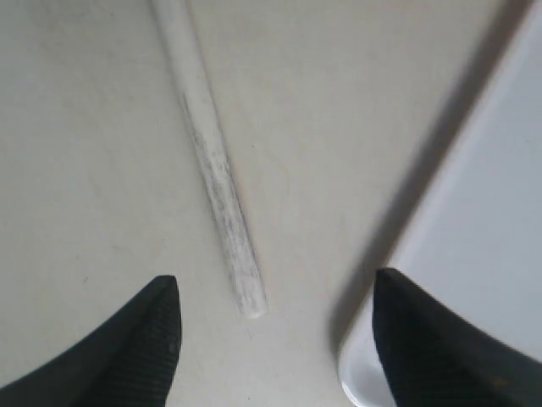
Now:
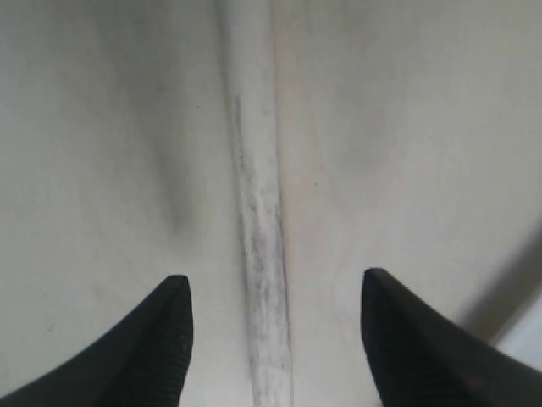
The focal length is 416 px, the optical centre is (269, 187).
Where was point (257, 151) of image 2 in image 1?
[205, 128]
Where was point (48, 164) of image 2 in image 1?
[67, 161]
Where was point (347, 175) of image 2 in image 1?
[271, 135]
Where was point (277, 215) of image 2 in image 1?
[226, 169]
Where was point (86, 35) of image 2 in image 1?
[78, 71]
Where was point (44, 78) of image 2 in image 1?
[55, 104]
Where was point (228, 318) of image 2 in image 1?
[208, 248]
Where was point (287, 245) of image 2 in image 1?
[239, 190]
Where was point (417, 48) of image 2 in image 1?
[299, 42]
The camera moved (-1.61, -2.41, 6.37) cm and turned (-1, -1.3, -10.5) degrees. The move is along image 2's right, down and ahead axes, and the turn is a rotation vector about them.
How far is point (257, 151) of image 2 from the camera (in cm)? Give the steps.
Match in image 1: (205, 128)
Lens distortion: small
Corrected for the turn = (205, 128) rotated by (1, 1.3, 10.5) degrees = (227, 111)
Parallax in y = 111 - 151 = -40 px
Pixels from centre = 111 - 187 = -76 px
Depth = (focal length × move down - pixels from centre × move ahead) / parallax = (416 × (-2.41) - (-76) × 6.37) / (-40) = (-1002.56 - (-484.12)) / (-40) = -518.44 / (-40) = 13.0 cm
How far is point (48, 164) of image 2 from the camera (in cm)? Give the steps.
Match in image 1: (67, 161)
Lens distortion: small
Corrected for the turn = (67, 161) rotated by (1, 1.3, 10.5) degrees = (87, 119)
Parallax in y = 119 - 164 = -45 px
Pixels from centre = 119 - 187 = -68 px
Depth = (focal length × move down - pixels from centre × move ahead) / parallax = (416 × (-2.41) - (-68) × 6.37) / (-45) = (-1002.56 - (-433.16)) / (-45) = -569.4 / (-45) = 12.7 cm
